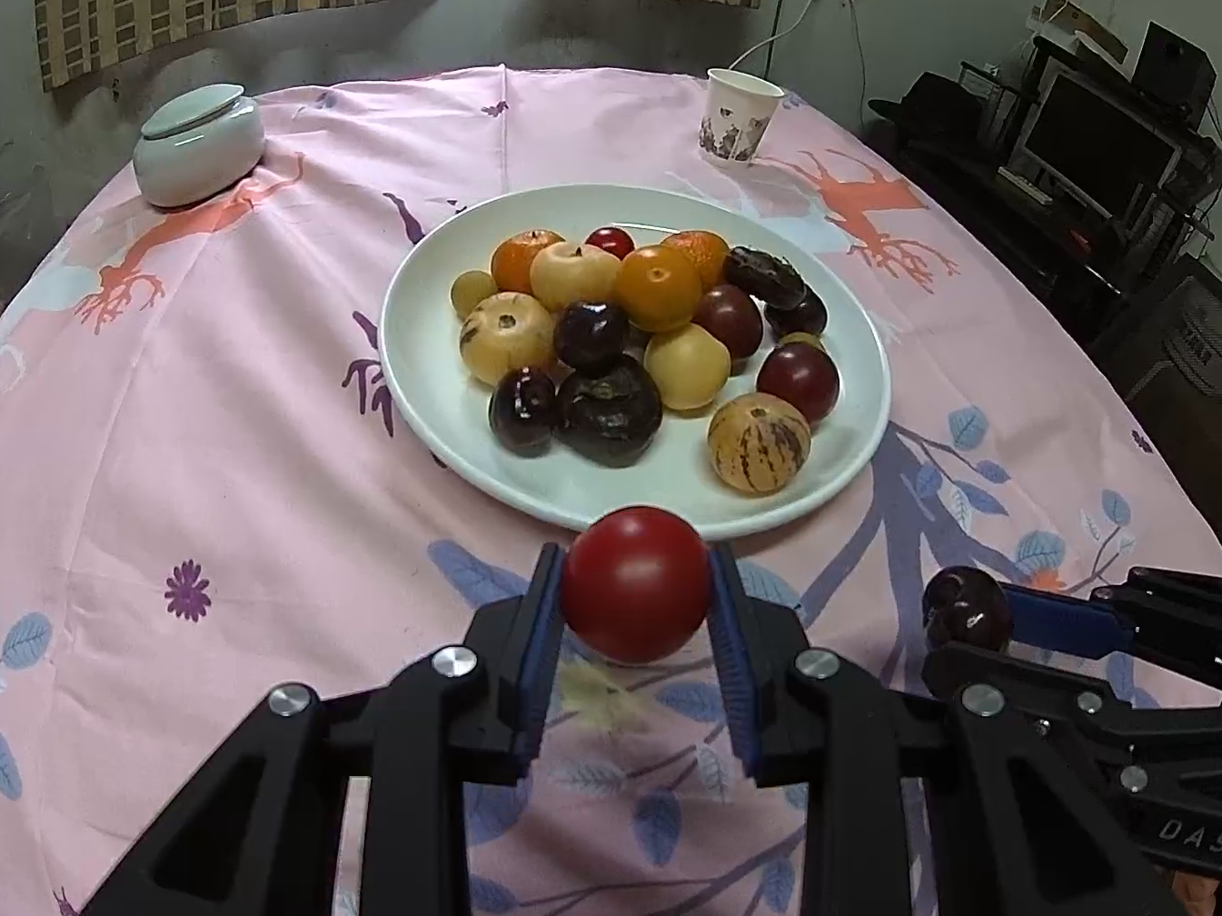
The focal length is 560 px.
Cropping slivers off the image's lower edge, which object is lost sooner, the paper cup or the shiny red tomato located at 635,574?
the shiny red tomato
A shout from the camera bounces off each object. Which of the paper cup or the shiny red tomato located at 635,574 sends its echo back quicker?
the shiny red tomato
